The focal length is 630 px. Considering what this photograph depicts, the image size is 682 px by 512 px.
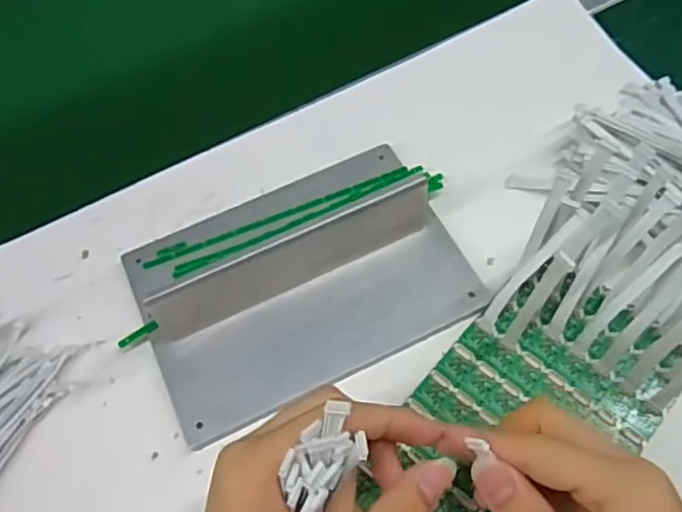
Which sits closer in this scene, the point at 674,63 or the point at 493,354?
the point at 493,354

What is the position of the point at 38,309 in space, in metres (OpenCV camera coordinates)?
(-0.193, 0.034, 0.403)

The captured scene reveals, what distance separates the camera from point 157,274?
16.01 inches

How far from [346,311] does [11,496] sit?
212 millimetres

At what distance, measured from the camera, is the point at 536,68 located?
1.619ft

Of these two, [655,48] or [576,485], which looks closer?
[576,485]

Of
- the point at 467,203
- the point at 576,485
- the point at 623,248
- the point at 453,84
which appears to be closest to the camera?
the point at 576,485

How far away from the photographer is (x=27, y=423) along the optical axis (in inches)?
14.23

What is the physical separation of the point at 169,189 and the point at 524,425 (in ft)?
0.944

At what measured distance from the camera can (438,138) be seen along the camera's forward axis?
0.465 metres

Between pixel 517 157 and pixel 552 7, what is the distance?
0.154 metres

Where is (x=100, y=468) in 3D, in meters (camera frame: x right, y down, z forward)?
(-0.135, 0.119, 0.354)

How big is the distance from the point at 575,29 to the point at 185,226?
34.4 centimetres

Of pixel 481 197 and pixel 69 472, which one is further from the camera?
pixel 481 197

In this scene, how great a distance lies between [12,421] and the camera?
359mm

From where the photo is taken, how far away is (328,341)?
38.1 centimetres

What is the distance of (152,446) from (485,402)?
7.47 inches

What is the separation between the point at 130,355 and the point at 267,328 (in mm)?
86

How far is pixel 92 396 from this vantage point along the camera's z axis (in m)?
0.375

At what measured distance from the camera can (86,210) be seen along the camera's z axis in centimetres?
43.5

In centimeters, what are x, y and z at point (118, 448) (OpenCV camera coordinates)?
(-12.7, 10.9, 35.9)

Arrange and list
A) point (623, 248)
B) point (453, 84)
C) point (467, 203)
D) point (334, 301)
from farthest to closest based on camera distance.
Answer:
point (453, 84)
point (467, 203)
point (334, 301)
point (623, 248)

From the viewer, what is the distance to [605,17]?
0.514 m
